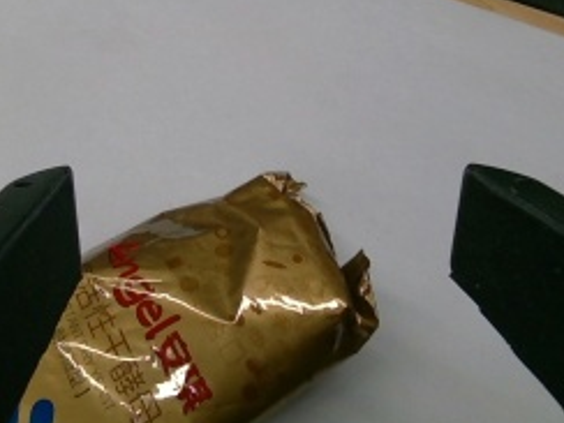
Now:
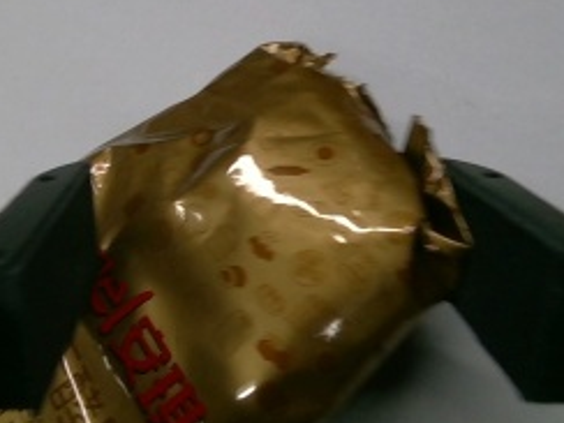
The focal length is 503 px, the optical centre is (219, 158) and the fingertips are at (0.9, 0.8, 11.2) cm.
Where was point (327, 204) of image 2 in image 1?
[295, 289]
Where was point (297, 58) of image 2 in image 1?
[284, 186]
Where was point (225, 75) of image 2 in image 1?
[238, 190]
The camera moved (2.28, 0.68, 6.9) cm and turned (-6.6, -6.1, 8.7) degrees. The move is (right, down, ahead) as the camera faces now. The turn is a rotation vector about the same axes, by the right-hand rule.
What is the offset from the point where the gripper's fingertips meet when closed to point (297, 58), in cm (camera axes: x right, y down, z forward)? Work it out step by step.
Same point in image 1: (284, 186)
Lens distortion: small
Without the rotation = (284, 186) rotated by (6.6, 6.1, -8.7) degrees = (339, 114)
Parallax in y = 114 - 58 = 56 px
Pixels from centre = 114 - 158 = -44 px
Depth = (focal length × move down - pixels from centre × move ahead) / parallax = (503 × 0.68 - (-44) × 6.9) / 56 = (342.04 - (-303.6)) / 56 = 645.64 / 56 = 11.5 cm
Right of the camera = (x - centre x) × depth / focal length = (297 - 219) × 11.5 / 503 = 1.8 cm
Down from the camera = (y - centre y) × depth / focal length = (58 - 158) × 11.5 / 503 = -2.3 cm
From the fingertips = (right, down, depth) - fingertips = (1.8, -2.3, 11.5) - (0.9, 0.8, 11.2) = (0.9, -3.1, 0.3) cm
Between the fingers? no
